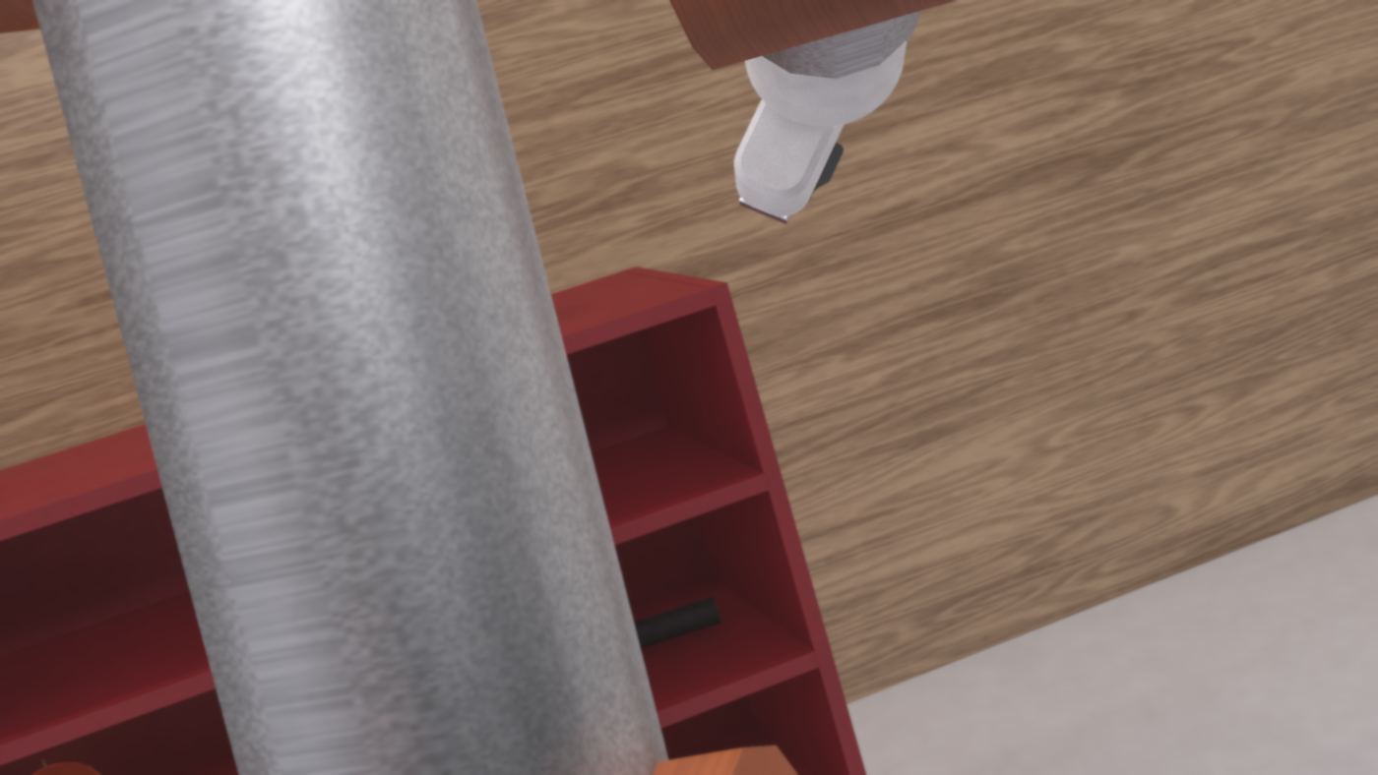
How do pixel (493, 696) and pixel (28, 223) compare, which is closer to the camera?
pixel (493, 696)
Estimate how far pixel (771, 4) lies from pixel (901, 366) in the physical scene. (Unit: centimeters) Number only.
205.4
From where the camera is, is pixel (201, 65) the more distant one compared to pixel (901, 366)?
No
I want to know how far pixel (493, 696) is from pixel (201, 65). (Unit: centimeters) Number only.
10.4
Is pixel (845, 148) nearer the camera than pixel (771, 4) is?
No
